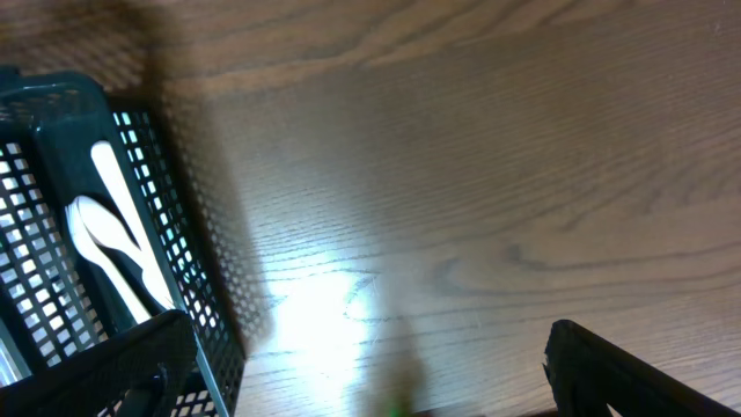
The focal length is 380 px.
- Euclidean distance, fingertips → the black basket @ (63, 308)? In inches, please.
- 12.7 inches
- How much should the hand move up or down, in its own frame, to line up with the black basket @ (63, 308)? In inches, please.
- down: 5.1 inches
